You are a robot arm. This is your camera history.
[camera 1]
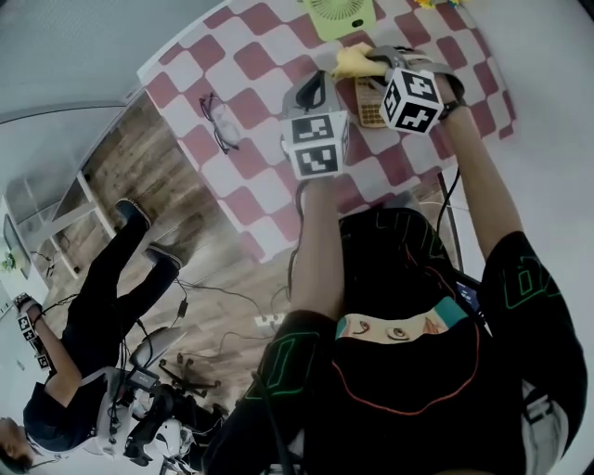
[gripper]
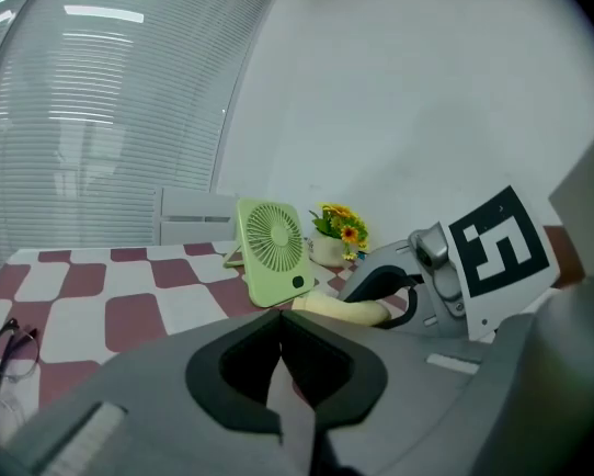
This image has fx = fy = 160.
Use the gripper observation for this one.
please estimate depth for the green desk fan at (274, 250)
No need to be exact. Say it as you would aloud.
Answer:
Two hundred forty-nine millimetres.
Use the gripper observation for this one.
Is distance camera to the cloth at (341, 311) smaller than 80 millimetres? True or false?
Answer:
False.
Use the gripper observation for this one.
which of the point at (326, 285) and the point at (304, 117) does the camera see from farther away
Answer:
The point at (304, 117).
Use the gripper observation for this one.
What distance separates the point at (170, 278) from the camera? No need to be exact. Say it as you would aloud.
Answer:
Two hundred four millimetres.
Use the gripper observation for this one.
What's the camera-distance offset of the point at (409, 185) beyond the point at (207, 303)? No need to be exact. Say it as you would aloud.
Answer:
Two hundred thirty-two millimetres.
